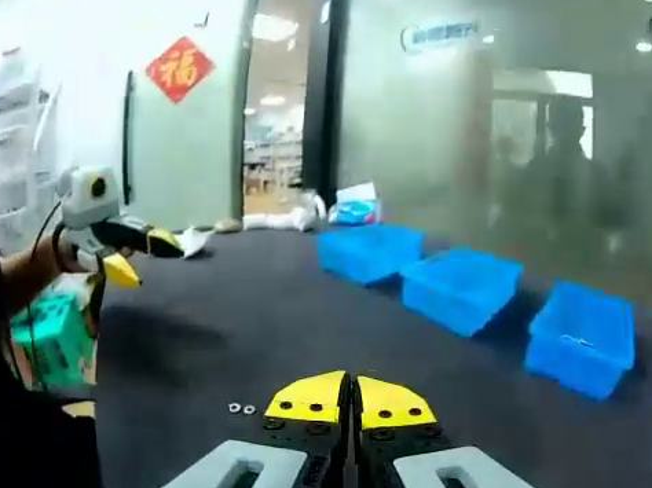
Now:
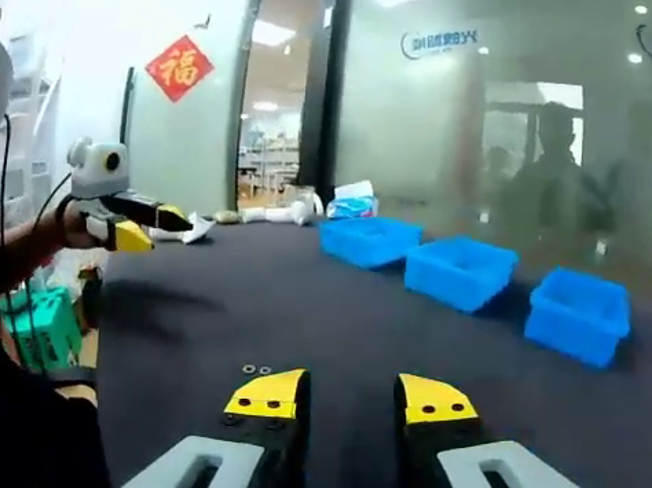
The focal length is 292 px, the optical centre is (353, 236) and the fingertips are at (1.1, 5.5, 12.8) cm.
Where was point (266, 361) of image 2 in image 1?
[260, 387]
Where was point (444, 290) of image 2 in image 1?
[441, 314]
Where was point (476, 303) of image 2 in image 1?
[475, 325]
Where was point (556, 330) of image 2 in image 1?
[558, 362]
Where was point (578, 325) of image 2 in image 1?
[580, 358]
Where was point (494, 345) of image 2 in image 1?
[494, 376]
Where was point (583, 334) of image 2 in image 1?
[586, 368]
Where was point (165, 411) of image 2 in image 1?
[161, 444]
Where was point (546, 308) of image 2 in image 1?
[548, 339]
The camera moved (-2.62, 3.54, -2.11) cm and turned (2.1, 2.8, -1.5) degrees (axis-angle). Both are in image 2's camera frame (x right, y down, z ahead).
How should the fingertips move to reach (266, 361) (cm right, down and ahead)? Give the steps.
Match in image 1: (260, 387)
Lens distortion: too large to triangulate
Estimated depth ~ 21.6 cm
Right of the camera ~ -7.1 cm
Down from the camera ~ 10.3 cm
Offset = (right, down, depth) - fingertips = (-7.1, 10.3, 21.6) - (1.1, 5.5, 12.8) = (-8.2, 4.8, 8.8) cm
If I closed now, would that point be between the fingertips? no
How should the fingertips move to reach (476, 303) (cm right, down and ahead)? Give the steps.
Match in image 1: (475, 325)
Lens distortion: too large to triangulate
Estimated depth ~ 31.9 cm
Right of the camera ~ 14.7 cm
Down from the camera ~ 7.9 cm
Offset = (right, down, depth) - fingertips = (14.7, 7.9, 31.9) - (1.1, 5.5, 12.8) = (13.6, 2.4, 19.1) cm
If I closed now, would that point be between the fingertips? no
